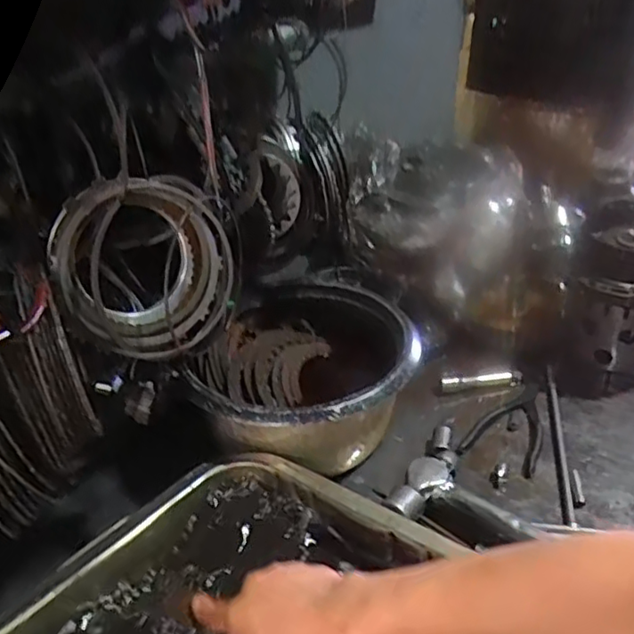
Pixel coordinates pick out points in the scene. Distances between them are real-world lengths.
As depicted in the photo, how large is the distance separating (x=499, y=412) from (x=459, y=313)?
0.206m

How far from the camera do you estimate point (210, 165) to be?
0.628 metres

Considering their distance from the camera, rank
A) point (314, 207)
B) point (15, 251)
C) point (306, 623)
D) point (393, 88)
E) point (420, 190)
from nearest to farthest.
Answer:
point (306, 623) < point (15, 251) < point (314, 207) < point (420, 190) < point (393, 88)

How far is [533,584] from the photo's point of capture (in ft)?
1.253

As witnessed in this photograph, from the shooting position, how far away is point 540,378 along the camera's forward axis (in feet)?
2.926

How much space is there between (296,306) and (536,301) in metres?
0.374

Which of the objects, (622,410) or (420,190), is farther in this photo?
(420,190)

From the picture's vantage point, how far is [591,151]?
1.268 meters

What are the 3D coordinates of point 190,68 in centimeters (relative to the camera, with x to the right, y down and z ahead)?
(-12.1, -23.8, 62.7)

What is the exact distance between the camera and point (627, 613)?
35.4 centimetres

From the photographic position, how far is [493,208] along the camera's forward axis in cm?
93.9

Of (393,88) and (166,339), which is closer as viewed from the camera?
(166,339)

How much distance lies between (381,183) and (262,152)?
0.334 meters

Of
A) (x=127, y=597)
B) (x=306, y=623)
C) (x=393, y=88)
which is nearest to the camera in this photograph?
(x=306, y=623)

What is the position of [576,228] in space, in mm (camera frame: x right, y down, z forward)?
(416, -142, 1019)

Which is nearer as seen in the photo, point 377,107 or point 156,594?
point 156,594

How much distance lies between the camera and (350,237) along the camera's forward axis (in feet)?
3.471

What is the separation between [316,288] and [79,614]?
0.495 meters

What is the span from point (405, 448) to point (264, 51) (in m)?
0.514

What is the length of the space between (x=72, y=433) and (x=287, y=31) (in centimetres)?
53.0

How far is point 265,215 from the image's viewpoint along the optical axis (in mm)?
718

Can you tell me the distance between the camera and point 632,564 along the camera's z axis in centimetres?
36.0

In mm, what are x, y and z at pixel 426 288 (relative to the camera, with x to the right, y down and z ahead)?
(173, -44, 1008)
